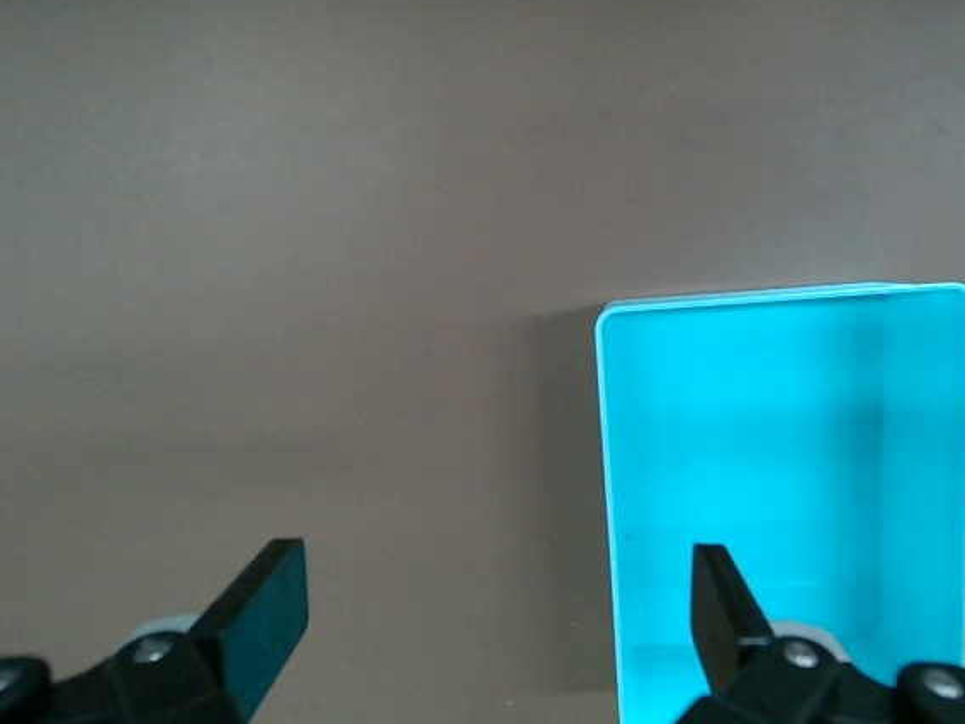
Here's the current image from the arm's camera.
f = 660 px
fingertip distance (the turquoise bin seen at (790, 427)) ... 41.7 cm
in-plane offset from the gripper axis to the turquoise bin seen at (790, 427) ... 20.9 cm to the right, then 6.9 cm down
